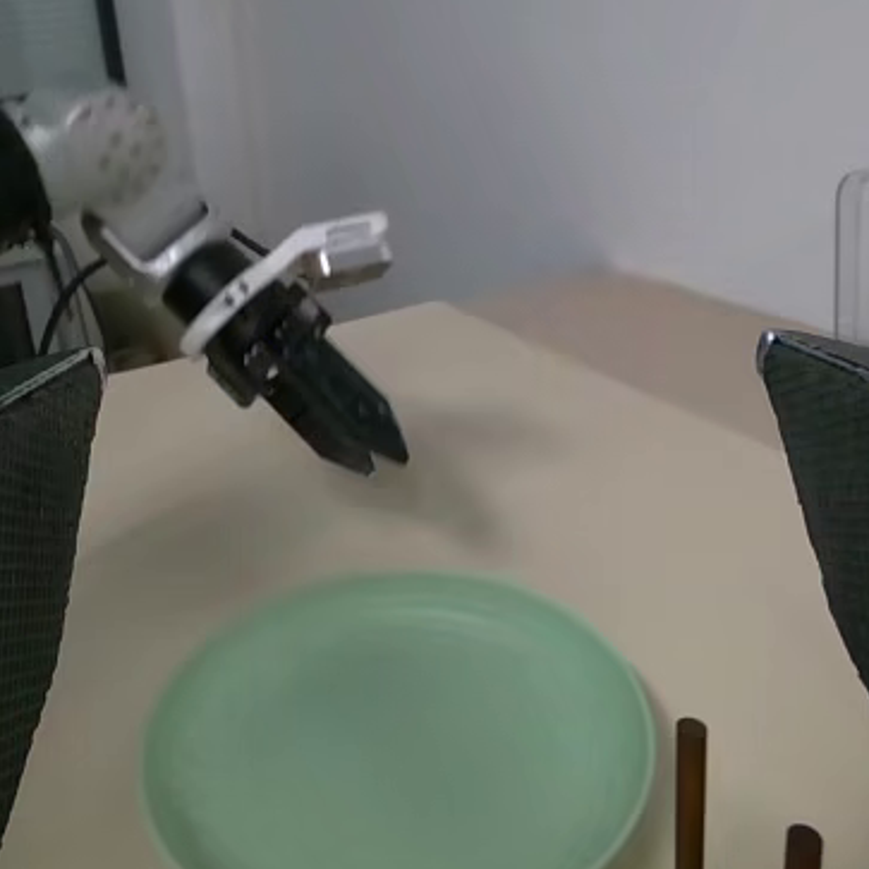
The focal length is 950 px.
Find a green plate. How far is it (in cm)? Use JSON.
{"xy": [396, 733], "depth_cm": 37.1}
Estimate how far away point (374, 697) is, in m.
0.392
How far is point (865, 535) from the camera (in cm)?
8.3
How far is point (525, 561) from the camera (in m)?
0.478
